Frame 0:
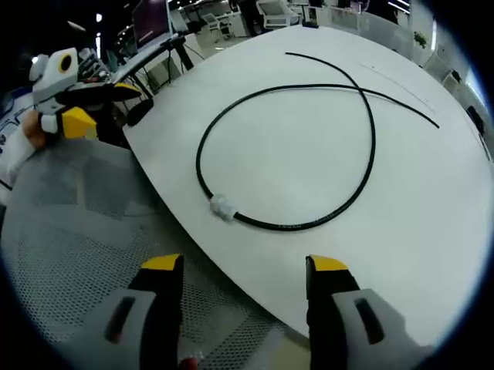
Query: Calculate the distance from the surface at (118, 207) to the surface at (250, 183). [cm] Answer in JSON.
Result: {"answer_cm": 19.7}
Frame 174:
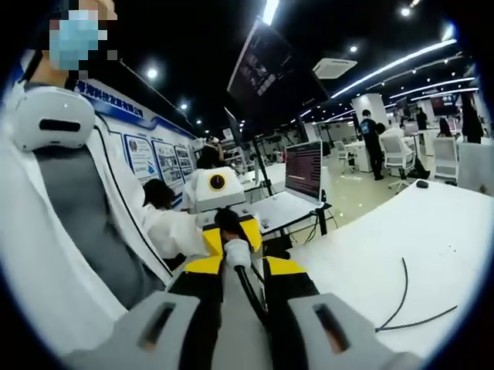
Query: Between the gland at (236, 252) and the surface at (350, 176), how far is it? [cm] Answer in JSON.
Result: {"answer_cm": 462.4}
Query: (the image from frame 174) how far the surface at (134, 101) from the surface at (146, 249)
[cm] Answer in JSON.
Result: {"answer_cm": 300.1}
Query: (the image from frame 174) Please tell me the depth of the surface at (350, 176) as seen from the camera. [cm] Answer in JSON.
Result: {"answer_cm": 377.8}
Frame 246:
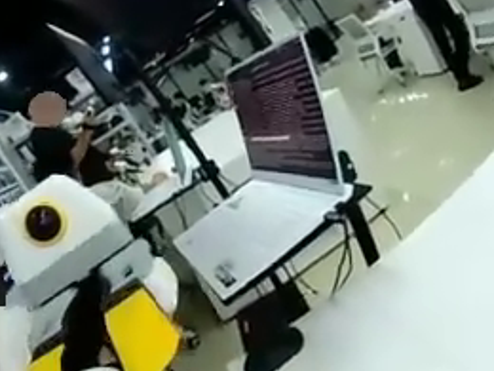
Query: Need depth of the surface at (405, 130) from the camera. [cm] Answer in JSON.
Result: {"answer_cm": 337.2}
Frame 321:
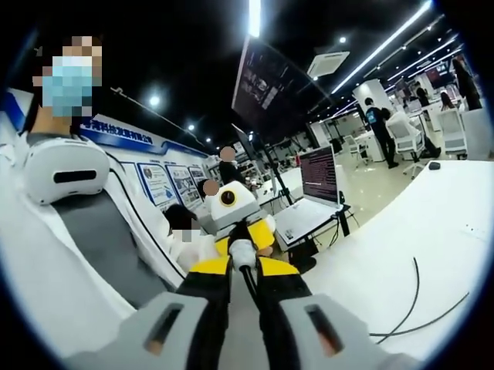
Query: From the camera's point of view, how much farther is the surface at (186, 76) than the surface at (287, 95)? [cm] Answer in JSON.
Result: {"answer_cm": 166.9}
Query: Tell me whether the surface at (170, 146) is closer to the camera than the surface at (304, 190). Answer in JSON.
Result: {"answer": false}
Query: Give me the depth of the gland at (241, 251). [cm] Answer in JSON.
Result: {"answer_cm": 12.4}
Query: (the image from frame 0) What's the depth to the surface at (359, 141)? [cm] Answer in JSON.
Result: {"answer_cm": 18.4}
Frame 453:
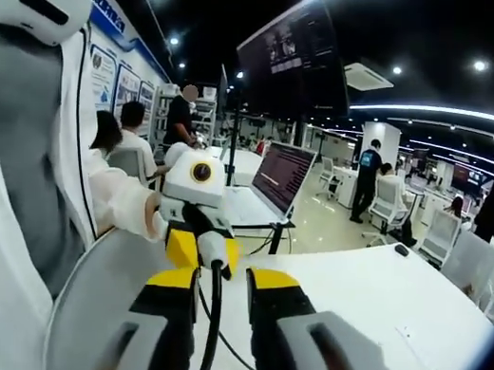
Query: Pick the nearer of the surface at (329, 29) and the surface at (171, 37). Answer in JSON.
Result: {"answer": "surface at (329, 29)"}
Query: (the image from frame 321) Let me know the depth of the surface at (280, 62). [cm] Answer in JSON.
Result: {"answer_cm": 38.7}
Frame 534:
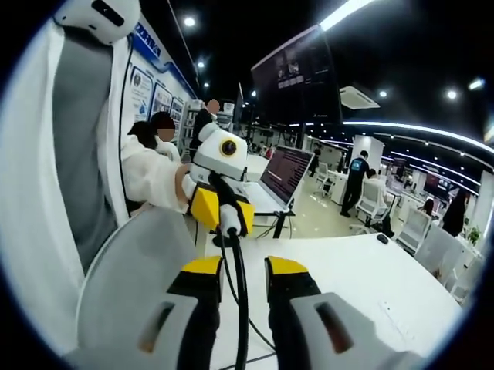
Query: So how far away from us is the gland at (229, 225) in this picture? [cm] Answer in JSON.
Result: {"answer_cm": 13.1}
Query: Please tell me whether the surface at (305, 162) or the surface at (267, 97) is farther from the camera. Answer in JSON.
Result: {"answer": "surface at (267, 97)"}
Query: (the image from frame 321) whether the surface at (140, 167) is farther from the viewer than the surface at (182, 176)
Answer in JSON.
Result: {"answer": false}
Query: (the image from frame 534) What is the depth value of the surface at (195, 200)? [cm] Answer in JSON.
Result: {"answer_cm": 16.0}
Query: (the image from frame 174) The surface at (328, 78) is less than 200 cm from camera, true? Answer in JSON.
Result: {"answer": false}
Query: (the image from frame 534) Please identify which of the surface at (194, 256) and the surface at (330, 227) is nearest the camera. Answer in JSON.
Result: {"answer": "surface at (194, 256)"}
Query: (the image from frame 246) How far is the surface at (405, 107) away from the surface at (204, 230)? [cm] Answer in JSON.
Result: {"answer_cm": 362.2}
